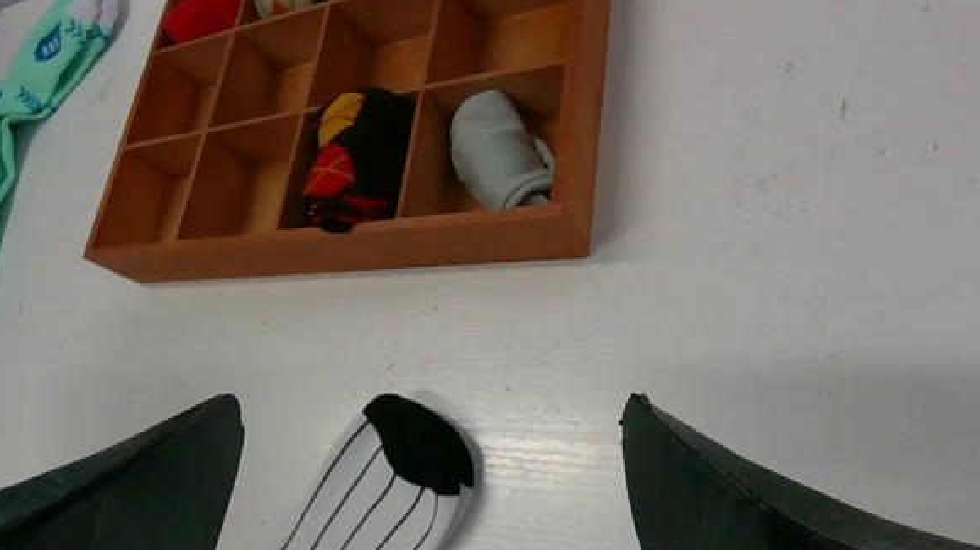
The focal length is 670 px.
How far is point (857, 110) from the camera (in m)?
0.31
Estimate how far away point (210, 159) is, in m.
0.45
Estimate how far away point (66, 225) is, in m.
0.57
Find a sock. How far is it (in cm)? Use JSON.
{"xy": [364, 129], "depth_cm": 36.5}
